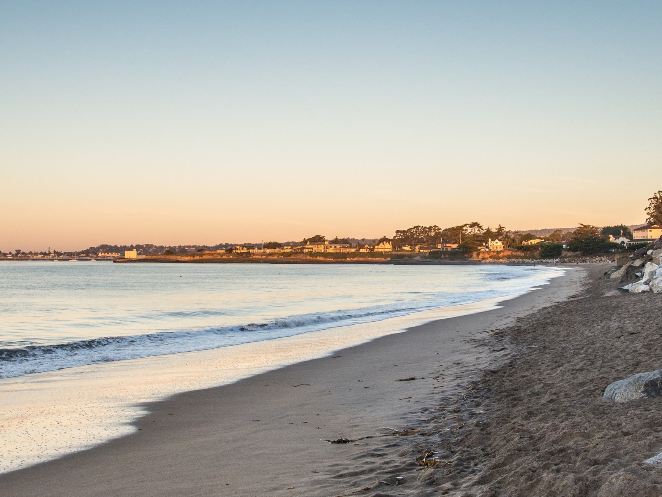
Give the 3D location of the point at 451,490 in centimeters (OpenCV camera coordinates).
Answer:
(85, 168, 491)

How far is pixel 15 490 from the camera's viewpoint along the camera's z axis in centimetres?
574

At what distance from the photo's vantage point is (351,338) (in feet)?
58.0

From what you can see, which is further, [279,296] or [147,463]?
[279,296]

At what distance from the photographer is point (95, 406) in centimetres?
939

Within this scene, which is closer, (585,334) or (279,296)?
(585,334)

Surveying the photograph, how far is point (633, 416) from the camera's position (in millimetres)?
5754

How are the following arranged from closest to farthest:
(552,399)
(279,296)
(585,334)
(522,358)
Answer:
(552,399), (522,358), (585,334), (279,296)

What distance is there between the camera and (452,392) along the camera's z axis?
8.92 meters

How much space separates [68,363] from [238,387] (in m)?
6.04

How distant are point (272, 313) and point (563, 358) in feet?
61.4

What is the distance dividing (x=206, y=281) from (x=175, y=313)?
41610 millimetres

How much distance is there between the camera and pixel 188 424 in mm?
8031

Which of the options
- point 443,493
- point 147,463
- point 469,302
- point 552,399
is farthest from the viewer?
point 469,302

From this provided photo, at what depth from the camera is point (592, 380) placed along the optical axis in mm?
8336

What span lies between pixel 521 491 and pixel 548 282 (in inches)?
1870

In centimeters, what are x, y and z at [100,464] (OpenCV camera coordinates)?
(-197, 187, 640)

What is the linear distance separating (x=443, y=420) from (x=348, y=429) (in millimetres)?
980

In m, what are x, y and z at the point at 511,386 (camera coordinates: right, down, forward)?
(2.31, 1.75, 8.85)

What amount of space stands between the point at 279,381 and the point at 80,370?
488 centimetres

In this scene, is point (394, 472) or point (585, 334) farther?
point (585, 334)

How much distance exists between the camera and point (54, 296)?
43.9m

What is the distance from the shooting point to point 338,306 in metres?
32.3
